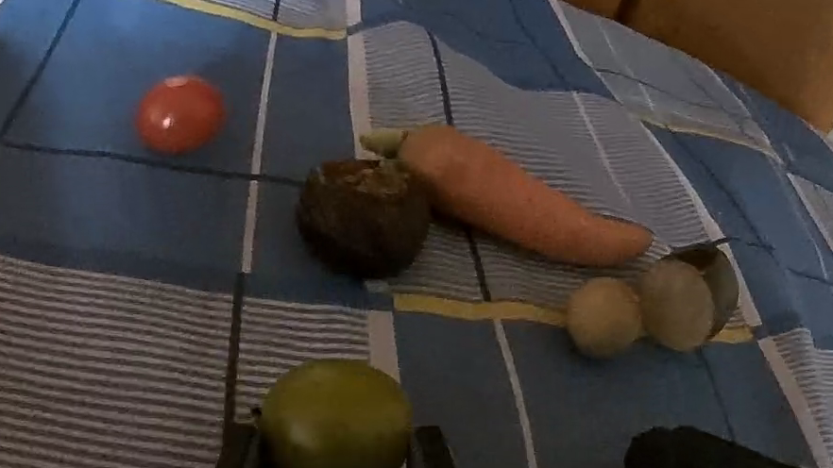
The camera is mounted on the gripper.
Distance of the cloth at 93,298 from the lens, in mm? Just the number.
147
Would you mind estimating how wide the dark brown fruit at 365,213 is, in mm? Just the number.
40
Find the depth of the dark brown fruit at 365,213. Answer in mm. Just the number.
166
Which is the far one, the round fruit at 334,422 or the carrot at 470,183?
carrot
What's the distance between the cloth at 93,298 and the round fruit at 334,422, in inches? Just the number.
3
